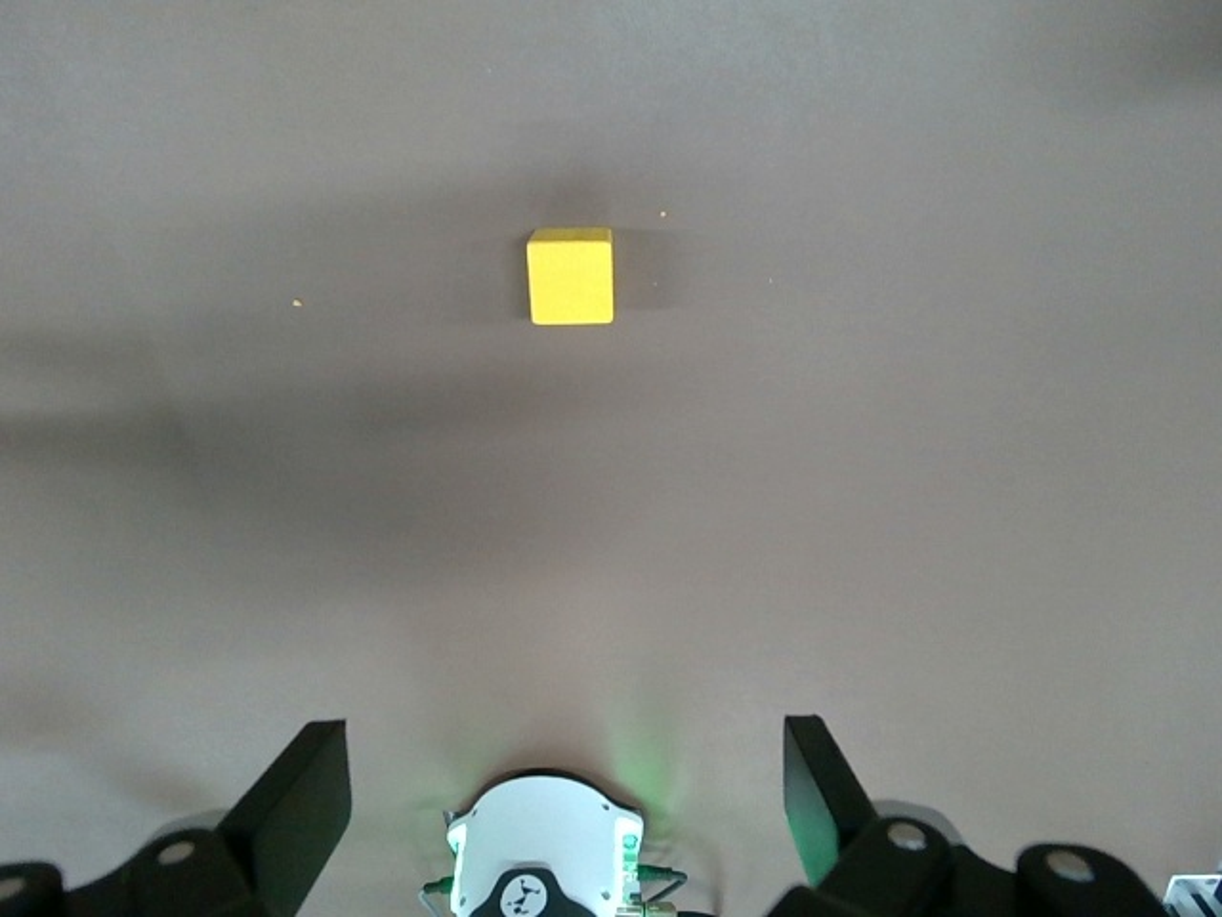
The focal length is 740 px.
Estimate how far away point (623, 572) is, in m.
0.588
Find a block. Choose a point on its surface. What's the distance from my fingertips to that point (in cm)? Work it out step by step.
Where the fingertips would meet: at (566, 730), depth ≈ 16.4 cm
Block: at (573, 277), depth ≈ 43.6 cm
Forward = object depth − fingertip depth = 43.6 − 16.4 = 27.2 cm
Right of the fingertips ≈ -1.4 cm
Down from the fingertips ≈ -16.8 cm
Total distance = √(forward² + right² + down²) = √(27.2² + (-1.4)² + (-16.8)²) = 32.0 cm
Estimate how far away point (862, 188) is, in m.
0.458
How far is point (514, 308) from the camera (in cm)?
49.4
